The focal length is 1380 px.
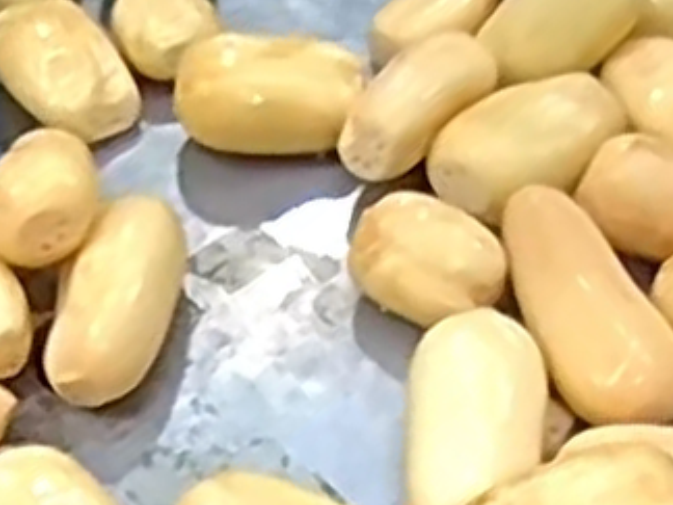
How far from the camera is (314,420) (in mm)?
780

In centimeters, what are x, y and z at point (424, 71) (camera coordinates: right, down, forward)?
(5.6, -11.4, 87.8)

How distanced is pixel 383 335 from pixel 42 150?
0.729 ft

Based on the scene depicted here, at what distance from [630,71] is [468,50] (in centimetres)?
11.0

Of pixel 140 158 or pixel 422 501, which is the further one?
pixel 140 158

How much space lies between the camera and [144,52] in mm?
989

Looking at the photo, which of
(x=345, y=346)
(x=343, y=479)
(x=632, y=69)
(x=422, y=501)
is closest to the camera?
(x=422, y=501)

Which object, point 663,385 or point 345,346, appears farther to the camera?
point 345,346

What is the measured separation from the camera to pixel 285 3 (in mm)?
1087

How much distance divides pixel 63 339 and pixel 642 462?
333 mm

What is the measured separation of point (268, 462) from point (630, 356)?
0.206m

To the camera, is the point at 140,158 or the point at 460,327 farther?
the point at 140,158

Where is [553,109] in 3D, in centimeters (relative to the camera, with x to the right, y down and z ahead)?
(13.7, -9.1, 87.0)

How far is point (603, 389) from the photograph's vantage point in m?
0.728

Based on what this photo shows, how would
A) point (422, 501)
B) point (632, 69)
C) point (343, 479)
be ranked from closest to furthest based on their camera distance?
point (422, 501) → point (343, 479) → point (632, 69)

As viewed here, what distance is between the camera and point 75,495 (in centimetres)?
68.2

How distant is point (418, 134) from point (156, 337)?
0.211 metres

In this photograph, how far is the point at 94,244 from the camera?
0.799 metres

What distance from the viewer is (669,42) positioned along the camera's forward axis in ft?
3.053

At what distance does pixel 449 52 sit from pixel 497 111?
5.6 cm

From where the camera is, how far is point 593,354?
731mm

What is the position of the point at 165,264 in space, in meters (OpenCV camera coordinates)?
(-0.100, 0.008, 0.822)

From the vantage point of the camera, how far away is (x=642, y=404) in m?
0.722
